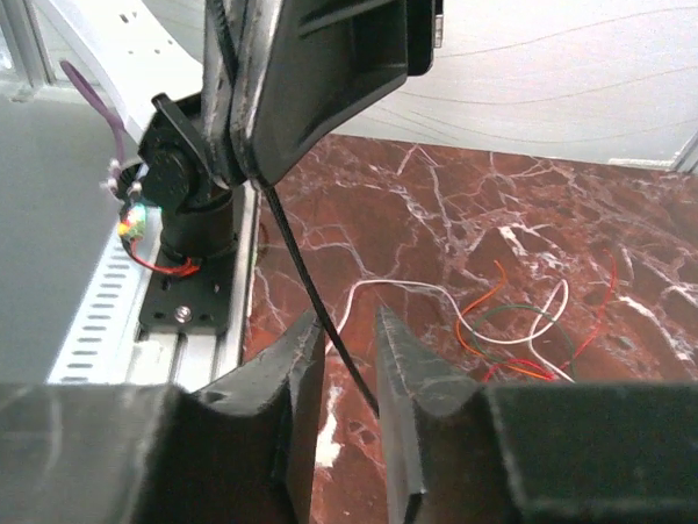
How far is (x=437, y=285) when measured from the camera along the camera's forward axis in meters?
0.449

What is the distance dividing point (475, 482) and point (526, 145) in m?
0.748

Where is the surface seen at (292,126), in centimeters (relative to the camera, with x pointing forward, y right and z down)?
(10.1, -1.3, -3.0)

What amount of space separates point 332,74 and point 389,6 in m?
0.028

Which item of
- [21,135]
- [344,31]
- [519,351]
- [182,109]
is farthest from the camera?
[21,135]

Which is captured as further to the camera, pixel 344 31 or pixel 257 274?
pixel 257 274

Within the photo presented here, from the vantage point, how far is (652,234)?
57.9 cm

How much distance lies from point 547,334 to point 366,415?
0.201 meters

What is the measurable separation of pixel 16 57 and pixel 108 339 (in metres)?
0.446

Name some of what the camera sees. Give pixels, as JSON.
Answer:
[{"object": "wires", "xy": [512, 315]}, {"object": "zip tie", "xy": [310, 286]}]

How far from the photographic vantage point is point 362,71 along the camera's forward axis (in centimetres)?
13.8

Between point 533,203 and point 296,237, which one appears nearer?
point 296,237

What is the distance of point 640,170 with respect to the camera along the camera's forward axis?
70.8cm

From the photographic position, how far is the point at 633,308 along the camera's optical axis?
472mm

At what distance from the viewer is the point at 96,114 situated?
57.0 centimetres

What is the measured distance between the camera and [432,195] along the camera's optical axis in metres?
0.561

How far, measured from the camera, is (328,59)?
11.5 cm

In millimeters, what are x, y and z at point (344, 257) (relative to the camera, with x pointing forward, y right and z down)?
(457, -5, -5)
